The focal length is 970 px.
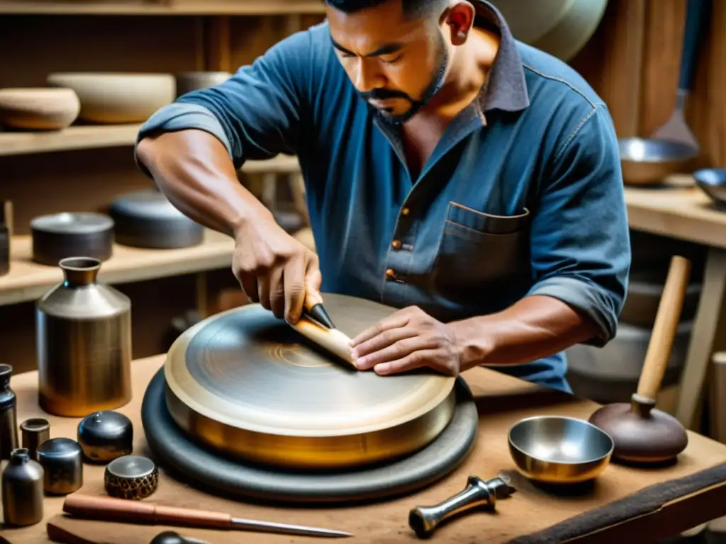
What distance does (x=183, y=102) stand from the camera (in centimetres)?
212

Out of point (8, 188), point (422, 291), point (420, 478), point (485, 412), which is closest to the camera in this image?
point (420, 478)

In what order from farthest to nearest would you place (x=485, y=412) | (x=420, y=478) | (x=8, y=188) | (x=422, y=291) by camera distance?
1. (x=8, y=188)
2. (x=422, y=291)
3. (x=485, y=412)
4. (x=420, y=478)

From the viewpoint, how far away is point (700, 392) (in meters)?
3.40

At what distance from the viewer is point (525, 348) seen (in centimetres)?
179

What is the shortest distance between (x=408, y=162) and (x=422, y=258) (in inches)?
8.7

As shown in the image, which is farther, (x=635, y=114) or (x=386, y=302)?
(x=635, y=114)

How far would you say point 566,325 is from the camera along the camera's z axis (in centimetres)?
180

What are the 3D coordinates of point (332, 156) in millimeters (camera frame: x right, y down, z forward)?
(-71, -267, 2240)

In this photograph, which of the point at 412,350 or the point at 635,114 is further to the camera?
the point at 635,114

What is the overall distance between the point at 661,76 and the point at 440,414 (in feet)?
9.50

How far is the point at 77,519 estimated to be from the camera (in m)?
1.36

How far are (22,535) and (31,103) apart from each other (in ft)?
7.26

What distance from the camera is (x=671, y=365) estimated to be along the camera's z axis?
12.1 ft

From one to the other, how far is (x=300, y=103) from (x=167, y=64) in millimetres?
1876

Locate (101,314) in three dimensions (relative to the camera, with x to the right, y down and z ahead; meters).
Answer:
(-0.44, 0.07, 1.63)

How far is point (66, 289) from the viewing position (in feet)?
5.42

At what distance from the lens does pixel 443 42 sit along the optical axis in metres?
1.86

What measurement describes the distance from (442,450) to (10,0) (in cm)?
243

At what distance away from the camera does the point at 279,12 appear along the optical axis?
12.9 ft

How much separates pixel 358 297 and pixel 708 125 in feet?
7.55

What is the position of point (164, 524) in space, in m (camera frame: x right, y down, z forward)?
(-0.28, 0.35, 1.36)

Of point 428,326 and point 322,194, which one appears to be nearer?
point 428,326
